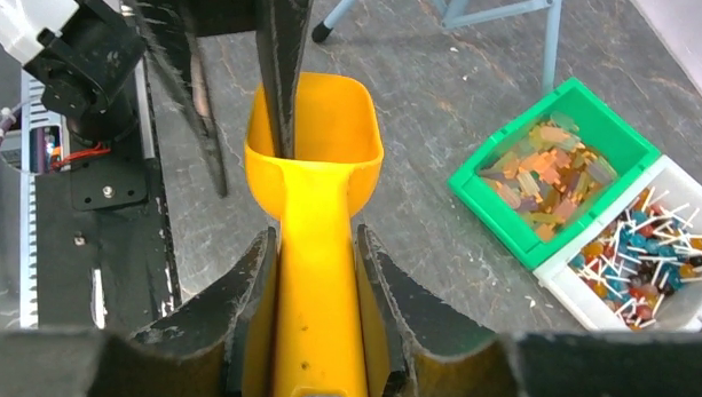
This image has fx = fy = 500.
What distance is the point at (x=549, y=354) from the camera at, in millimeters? 34 millimeters
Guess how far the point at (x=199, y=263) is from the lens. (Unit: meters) 0.463 meters
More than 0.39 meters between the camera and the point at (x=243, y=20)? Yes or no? no
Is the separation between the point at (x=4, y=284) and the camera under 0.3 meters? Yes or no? no
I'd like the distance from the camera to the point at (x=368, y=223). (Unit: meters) 0.512 meters
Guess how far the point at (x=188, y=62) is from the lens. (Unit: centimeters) 17.5 centimeters
